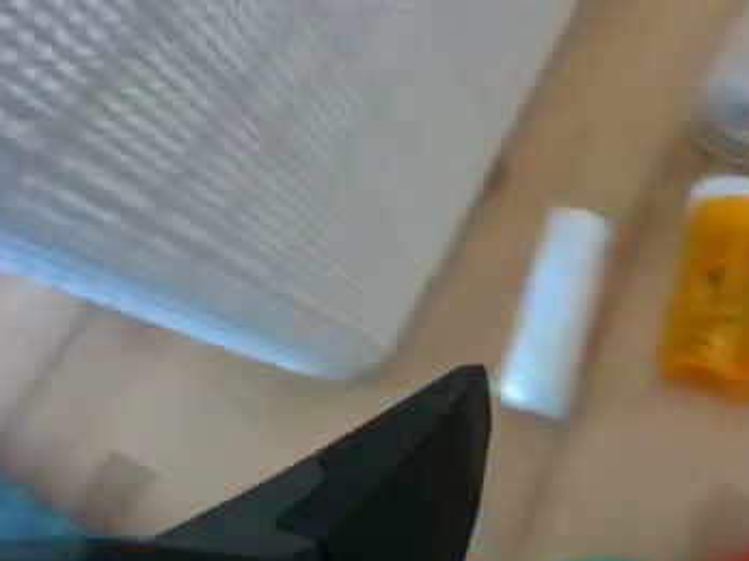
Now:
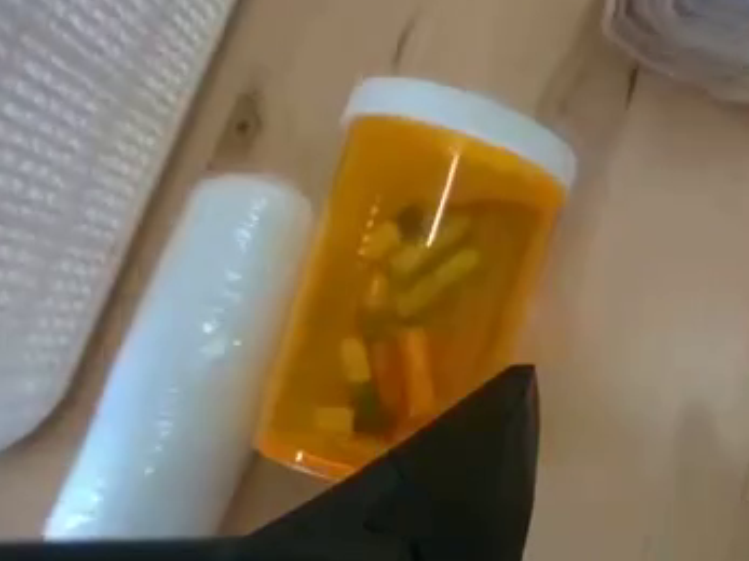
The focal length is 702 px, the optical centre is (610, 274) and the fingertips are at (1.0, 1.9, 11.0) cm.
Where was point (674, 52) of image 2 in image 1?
[728, 145]
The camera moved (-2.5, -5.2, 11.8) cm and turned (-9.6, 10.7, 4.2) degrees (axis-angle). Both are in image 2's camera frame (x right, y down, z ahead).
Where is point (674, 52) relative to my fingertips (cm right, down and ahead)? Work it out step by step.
Same point in image 1: (728, 145)
Lens distortion: small
Corrected for the turn = (728, 145) rotated by (9.6, -10.7, -4.2) degrees = (584, 17)
Parallax in x = 584 − 674 = -90 px
Pixels from centre = 584 − 610 = -26 px
Depth = (focal length × move right − pixels from centre × move ahead) / parallax = (702 × (-2.5) − (-26) × 11.8) / (-90) = (-1755 − (-306.8)) / (-90) = -1448.2 / (-90) = 16.1 cm
Right of the camera = (x − centre x) × depth / focal length = (674 − 610) × 16.1 / 702 = 1.5 cm
Down from the camera = (y − centre y) × depth / focal length = (52 − 274) × 16.1 / 702 = -5.1 cm
Offset = (right, down, depth) − fingertips = (1.5, -5.1, 16.1) − (1.0, 1.9, 11.0) = (0.5, -7.0, 5.1) cm
Is that point where the fingertips would close? no
